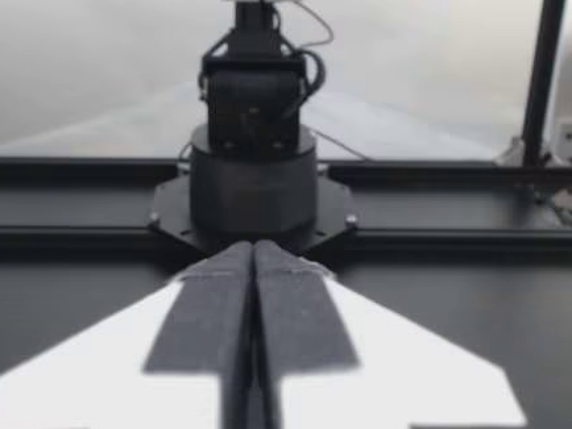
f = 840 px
- Does the point at (334, 205) lie beyond 0.6 meters of the camera? Write 1 for yes and 0 for no.
- 1
- How far do you reckon the point at (357, 112) is from the point at (173, 137)? Give it in m.
- 0.240 meters
- Which one is deeper in the image, the point at (481, 321) or the point at (490, 26)?
- The point at (490, 26)
- Estimate the camera's range to the point at (426, 288). Give it in m.
- 0.731 meters
- Along the viewing direction, how far away is the point at (357, 112)? Give it in m.
- 1.088 meters
- In this picture, how far from the camera is the point at (173, 137)? Give it in m.
- 1.088 meters
- Camera distance of the point at (514, 26)? Give it in m.
- 1.030 meters
- how far is it the point at (481, 321) to the point at (514, 26)
Give it in m.
- 0.482 meters
